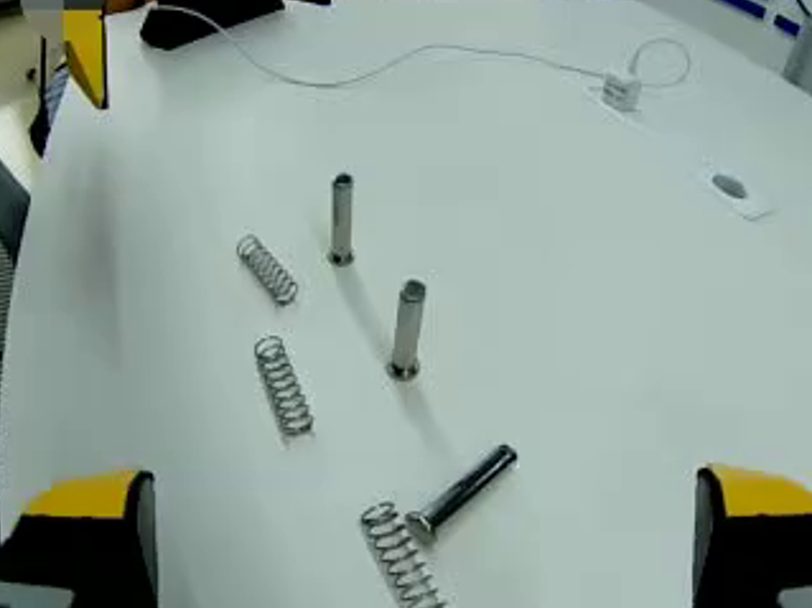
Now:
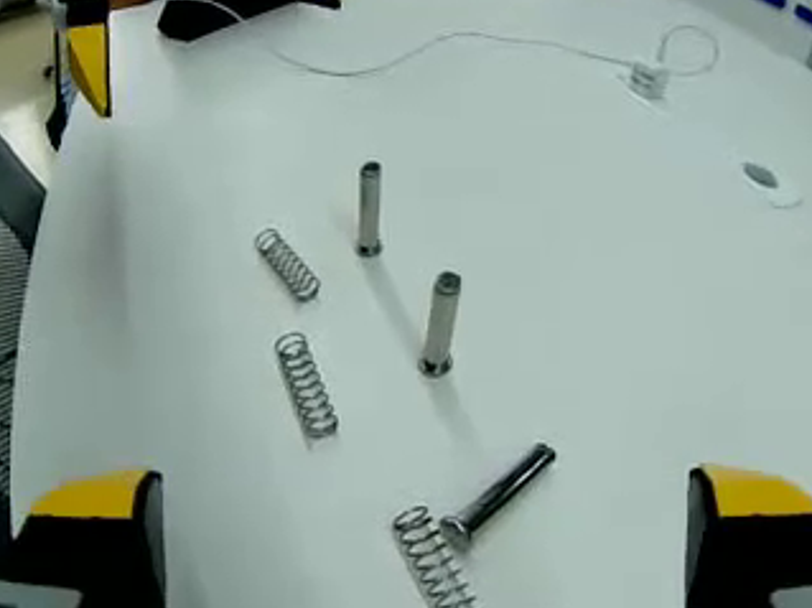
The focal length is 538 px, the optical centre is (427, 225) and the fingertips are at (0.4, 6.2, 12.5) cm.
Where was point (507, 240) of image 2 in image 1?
[476, 248]
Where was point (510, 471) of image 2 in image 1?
[472, 470]
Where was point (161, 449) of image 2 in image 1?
[148, 448]
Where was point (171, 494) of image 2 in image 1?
[162, 494]
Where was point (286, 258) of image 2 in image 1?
[266, 263]
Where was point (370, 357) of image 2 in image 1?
[343, 361]
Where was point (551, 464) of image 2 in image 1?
[512, 464]
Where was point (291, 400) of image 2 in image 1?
[269, 401]
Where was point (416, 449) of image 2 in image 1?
[386, 448]
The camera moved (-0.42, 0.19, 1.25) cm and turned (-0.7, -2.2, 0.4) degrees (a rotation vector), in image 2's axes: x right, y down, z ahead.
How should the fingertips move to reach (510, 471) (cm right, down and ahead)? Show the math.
Match in image 1: (472, 470)
Lens distortion: too large to triangulate
Depth by eye ≈ 20.7 cm
Right of the camera ≈ 3.5 cm
Down from the camera ≈ 10.3 cm
Offset = (right, down, depth) - fingertips = (3.5, 10.3, 20.7) - (0.4, 6.2, 12.5) = (3.1, 4.1, 8.2) cm
Would closing now pinch that exact spot? no
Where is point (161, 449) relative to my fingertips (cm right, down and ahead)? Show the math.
Match in image 1: (148, 448)
Lens distortion: too large to triangulate
Depth by eye ≈ 20.3 cm
Right of the camera ≈ -11.8 cm
Down from the camera ≈ 9.9 cm
Offset = (right, down, depth) - fingertips = (-11.8, 9.9, 20.3) - (0.4, 6.2, 12.5) = (-12.2, 3.7, 7.8) cm
Would closing now pinch that exact spot? no
